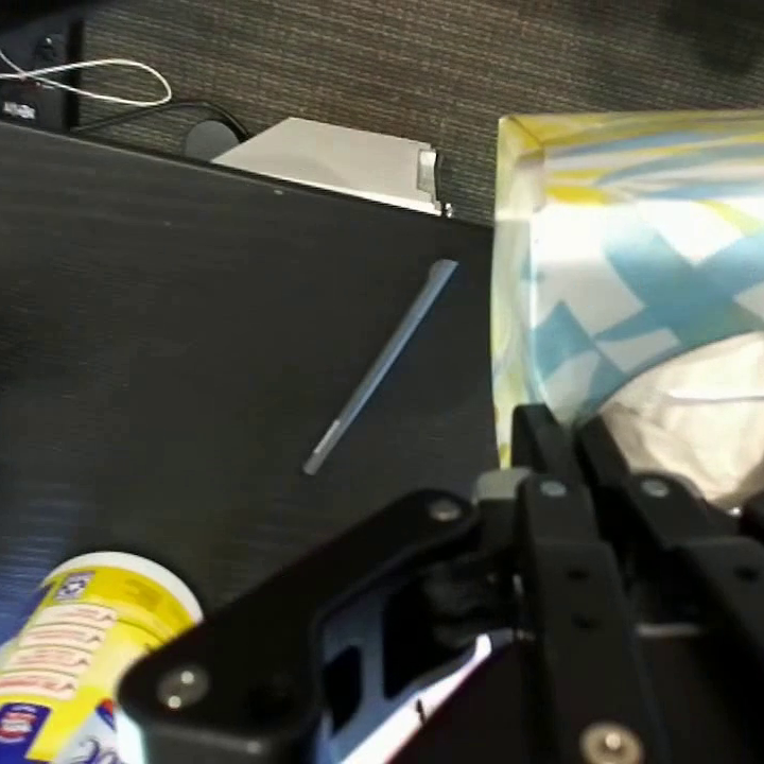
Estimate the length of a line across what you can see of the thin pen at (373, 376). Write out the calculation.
Real span ≈ 15.1 cm
Edge pixels: (310, 475), (449, 260)
Span in the image = √((449 - 310)² + (475 - 260)²) = 256 px
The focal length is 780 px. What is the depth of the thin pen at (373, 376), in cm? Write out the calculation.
Depth = focal length · real span / span in the image = 780 · 15.1 / 256 = 46.0 cm
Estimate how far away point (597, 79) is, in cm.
104.5
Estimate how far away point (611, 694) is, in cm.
7.5
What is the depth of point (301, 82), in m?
1.05
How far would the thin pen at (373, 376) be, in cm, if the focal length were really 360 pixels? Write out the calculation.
Depth = focal length · real span / span in the image = 360 · 15.1 / 256 = 21.2 cm
